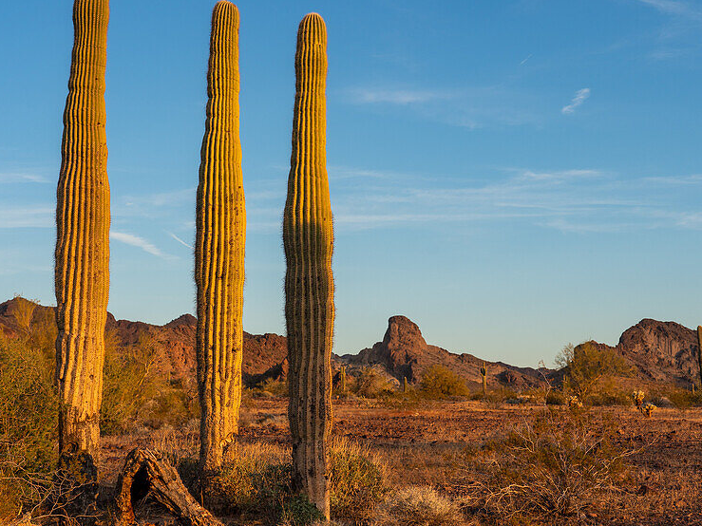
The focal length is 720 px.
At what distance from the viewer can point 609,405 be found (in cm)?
3456

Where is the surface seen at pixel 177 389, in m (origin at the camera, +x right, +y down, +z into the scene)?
(-6.48, 4.76, 27.44)

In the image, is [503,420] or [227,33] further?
[503,420]

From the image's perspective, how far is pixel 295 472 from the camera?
8951mm

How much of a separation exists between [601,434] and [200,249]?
5706mm

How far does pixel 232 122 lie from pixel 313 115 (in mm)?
1321

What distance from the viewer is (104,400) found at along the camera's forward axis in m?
18.5

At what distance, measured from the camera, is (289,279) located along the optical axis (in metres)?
9.40

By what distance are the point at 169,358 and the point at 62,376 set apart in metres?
42.4

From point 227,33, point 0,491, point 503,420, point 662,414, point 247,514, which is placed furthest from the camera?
point 662,414

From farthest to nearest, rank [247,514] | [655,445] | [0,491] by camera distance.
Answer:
1. [655,445]
2. [247,514]
3. [0,491]

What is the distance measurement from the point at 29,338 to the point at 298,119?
14.1 meters

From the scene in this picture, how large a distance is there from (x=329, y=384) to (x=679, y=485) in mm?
6420

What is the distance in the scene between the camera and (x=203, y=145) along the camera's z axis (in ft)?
34.1

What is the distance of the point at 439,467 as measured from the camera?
13383mm

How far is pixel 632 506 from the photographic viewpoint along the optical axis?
9776 millimetres

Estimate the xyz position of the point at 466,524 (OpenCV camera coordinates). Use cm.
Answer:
(142, 322, 869)

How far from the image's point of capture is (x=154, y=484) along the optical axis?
7.92 m

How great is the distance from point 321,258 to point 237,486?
10.5 ft

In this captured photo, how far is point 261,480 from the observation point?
32.1 feet

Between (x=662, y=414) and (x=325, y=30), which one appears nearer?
(x=325, y=30)

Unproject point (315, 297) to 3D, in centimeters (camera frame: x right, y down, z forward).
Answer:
(-44, 44, 920)

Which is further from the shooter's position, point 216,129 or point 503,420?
point 503,420
